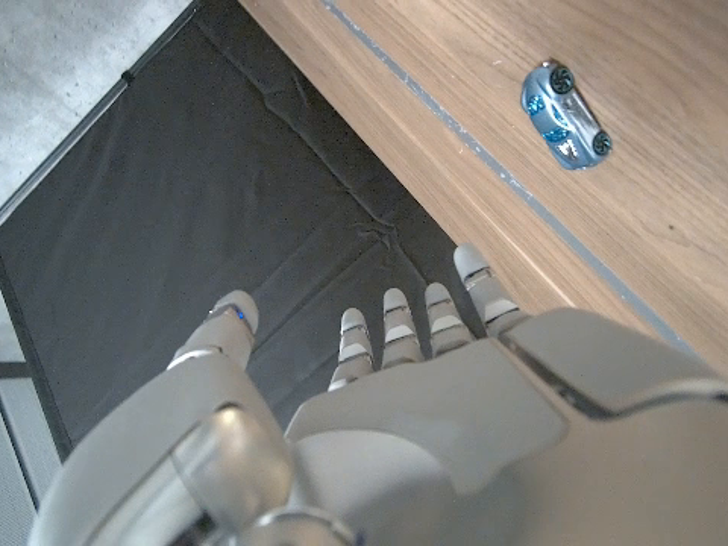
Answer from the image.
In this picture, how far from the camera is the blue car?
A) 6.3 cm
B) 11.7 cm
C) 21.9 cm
C
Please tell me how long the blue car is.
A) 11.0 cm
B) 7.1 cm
B
